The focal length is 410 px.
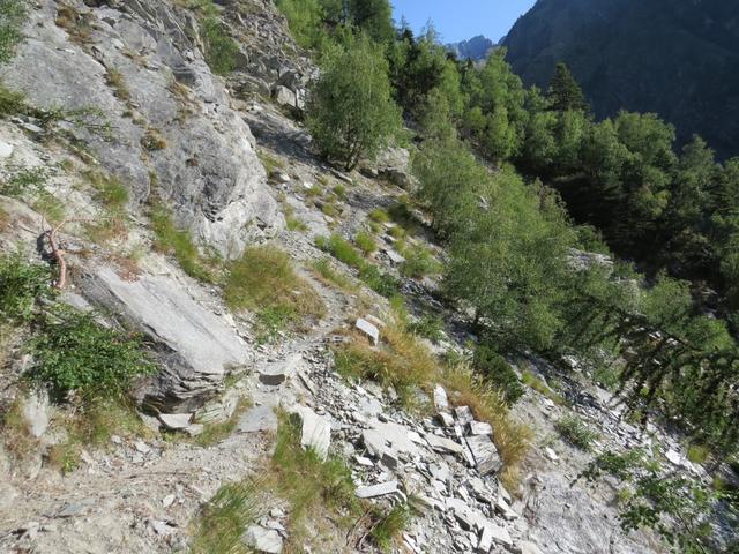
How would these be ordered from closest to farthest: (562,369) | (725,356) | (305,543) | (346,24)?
(725,356), (305,543), (562,369), (346,24)

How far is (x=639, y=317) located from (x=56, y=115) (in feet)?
33.8

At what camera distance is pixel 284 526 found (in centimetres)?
415

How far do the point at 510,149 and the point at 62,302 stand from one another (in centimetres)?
4867

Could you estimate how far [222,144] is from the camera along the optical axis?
11273 millimetres

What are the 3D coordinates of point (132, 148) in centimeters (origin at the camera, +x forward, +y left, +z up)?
(912, 529, 287)

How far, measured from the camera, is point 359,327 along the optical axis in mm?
8602

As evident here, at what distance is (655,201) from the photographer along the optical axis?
42719 millimetres

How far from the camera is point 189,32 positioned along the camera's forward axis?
68.4 feet

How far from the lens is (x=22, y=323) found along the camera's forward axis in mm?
4109

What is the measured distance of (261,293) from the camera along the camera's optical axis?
8570 mm

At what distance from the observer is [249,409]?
219 inches

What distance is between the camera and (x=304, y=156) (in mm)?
21156

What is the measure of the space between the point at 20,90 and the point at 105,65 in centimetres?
329

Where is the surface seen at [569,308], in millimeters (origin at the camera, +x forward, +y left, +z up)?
(5070, -2483, -394)

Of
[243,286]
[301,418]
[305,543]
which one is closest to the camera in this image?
[305,543]

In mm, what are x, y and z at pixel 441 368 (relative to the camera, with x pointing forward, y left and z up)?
(9430, -1664, -2116)

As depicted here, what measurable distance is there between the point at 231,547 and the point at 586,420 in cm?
1091

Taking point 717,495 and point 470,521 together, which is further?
point 470,521

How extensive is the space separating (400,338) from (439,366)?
1.24 m

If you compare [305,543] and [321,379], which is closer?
[305,543]

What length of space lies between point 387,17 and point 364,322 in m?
60.9

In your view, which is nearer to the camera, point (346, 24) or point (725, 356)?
point (725, 356)
